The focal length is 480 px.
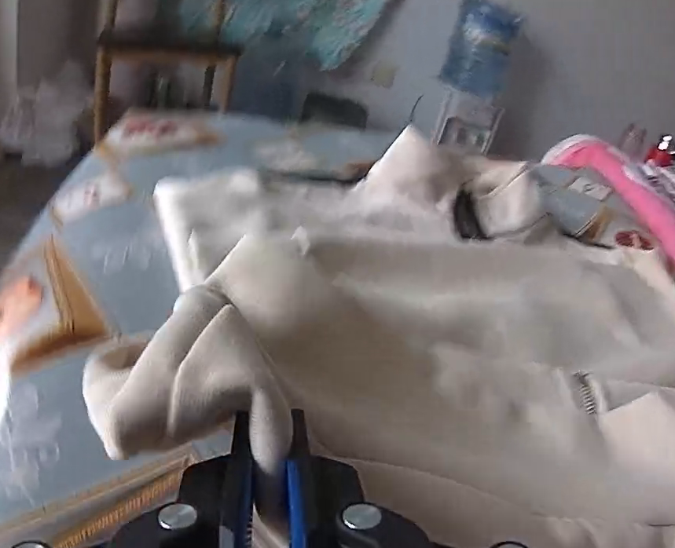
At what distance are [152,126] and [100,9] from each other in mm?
1397

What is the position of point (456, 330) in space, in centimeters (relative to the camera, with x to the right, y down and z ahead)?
(7.2, 3.3, 28.3)

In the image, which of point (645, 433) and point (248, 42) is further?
point (248, 42)

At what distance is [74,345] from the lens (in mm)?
220

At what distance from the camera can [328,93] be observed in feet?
6.401

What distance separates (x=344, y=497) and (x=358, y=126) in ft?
5.545

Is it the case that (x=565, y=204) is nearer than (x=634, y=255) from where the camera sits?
No

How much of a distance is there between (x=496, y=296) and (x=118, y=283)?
0.252 meters

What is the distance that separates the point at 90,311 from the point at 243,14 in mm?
1832

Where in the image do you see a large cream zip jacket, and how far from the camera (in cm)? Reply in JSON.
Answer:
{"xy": [463, 339], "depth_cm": 27.9}

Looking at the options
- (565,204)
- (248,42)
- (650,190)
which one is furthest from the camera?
(248,42)

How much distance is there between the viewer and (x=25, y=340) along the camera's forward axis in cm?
21.7

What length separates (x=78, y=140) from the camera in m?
1.374

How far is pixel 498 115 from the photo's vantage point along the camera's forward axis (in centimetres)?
183.5

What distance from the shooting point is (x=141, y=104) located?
1690 mm

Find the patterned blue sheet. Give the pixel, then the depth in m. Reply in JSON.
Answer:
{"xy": [15, 433], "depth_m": 0.170}

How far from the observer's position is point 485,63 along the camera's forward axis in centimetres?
173.8

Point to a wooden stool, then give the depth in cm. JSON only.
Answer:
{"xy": [165, 42], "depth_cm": 118.0}

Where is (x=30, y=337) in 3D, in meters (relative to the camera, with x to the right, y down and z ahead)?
(-0.163, 0.032, 0.219)

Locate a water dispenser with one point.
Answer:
(478,49)

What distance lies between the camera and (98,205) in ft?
1.106
